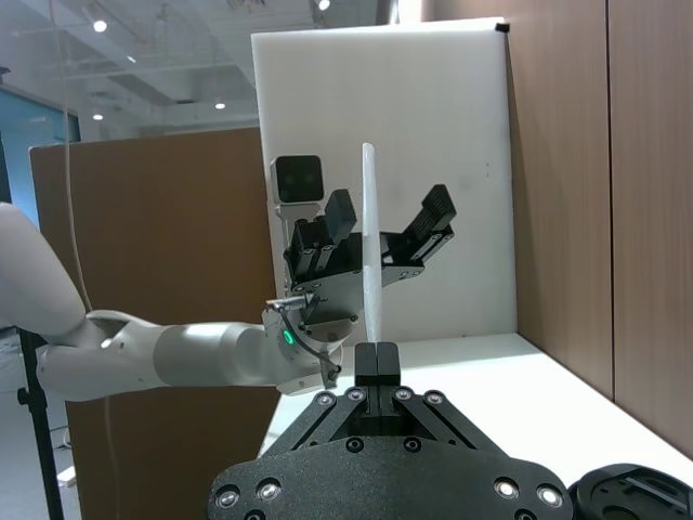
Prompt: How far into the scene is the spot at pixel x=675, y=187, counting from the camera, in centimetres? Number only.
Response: 46

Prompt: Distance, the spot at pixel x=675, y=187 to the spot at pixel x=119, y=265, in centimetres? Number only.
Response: 96

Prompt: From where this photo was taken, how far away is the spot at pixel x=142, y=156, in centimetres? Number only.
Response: 87

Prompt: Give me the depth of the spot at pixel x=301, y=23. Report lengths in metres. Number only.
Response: 3.61

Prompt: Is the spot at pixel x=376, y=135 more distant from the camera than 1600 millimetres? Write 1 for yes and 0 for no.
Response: 0

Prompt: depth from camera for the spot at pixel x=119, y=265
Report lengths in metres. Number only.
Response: 0.90

